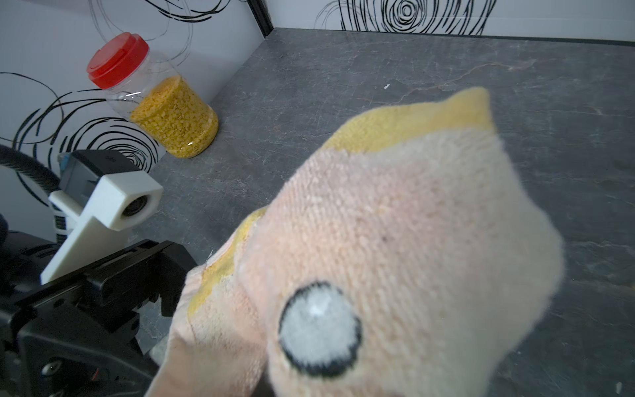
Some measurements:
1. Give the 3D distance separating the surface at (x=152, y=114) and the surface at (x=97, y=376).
Best guess: 403 mm.
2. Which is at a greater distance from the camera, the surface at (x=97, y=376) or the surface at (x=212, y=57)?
It would be the surface at (x=212, y=57).
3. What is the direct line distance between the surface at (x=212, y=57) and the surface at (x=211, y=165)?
It's about 341 mm.
